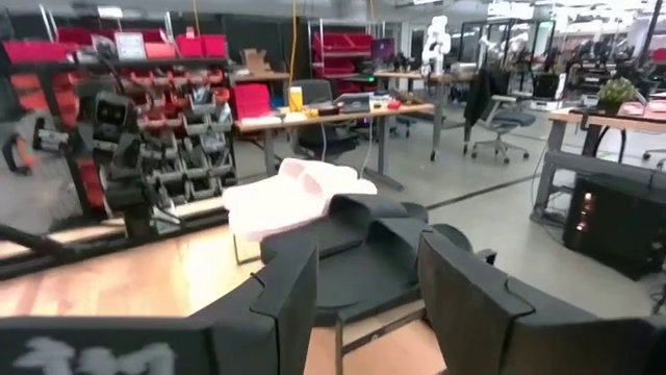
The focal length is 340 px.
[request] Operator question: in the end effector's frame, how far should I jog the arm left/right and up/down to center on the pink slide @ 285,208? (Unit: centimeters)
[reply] 8 centimeters left, 15 centimeters down
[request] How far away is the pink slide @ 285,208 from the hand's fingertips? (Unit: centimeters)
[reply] 40 centimeters
